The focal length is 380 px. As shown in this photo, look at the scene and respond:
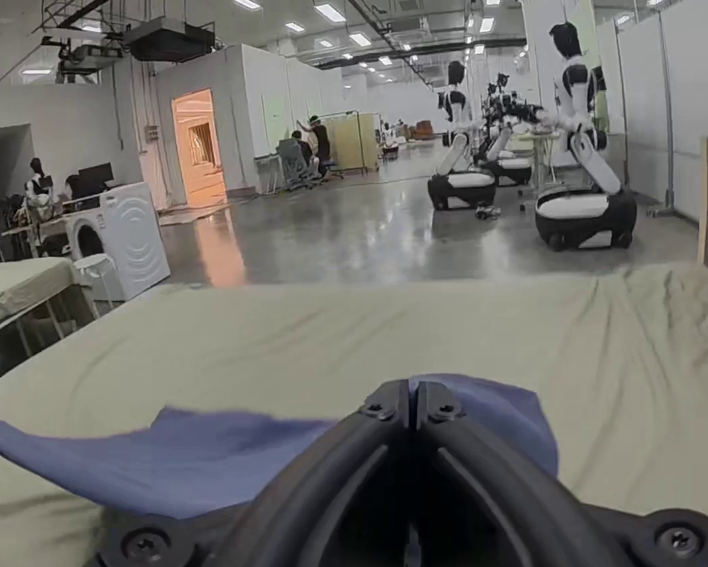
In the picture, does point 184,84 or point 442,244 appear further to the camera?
point 184,84

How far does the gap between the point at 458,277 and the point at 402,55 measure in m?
6.813

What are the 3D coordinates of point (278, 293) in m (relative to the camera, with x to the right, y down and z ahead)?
(-0.233, 0.033, 1.177)

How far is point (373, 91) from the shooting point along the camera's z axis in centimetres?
770.2

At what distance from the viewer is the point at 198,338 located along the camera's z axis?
3.153 ft

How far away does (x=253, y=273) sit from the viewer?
122.92 inches

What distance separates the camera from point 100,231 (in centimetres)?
245.6

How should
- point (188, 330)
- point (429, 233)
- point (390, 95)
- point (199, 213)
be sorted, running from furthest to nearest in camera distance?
1. point (390, 95)
2. point (199, 213)
3. point (429, 233)
4. point (188, 330)

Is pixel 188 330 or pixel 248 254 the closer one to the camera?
pixel 188 330

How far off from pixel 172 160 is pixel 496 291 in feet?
27.186

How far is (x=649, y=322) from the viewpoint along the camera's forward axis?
25.17 inches

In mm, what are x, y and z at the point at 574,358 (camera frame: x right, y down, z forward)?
(399, 151, 621)

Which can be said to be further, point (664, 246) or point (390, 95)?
point (390, 95)

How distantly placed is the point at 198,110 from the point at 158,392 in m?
8.347

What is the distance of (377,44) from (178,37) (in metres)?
4.351

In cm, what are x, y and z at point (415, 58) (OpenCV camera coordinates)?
(123.2, -486.8, 724.9)

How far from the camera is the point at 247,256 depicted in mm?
3633

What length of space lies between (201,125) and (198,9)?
2.699 metres

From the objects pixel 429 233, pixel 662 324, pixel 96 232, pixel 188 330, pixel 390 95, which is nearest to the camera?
pixel 662 324

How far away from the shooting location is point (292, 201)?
6167mm

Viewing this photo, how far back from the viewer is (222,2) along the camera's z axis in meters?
6.974

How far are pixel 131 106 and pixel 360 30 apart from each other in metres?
5.224

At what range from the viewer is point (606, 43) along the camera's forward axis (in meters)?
3.042
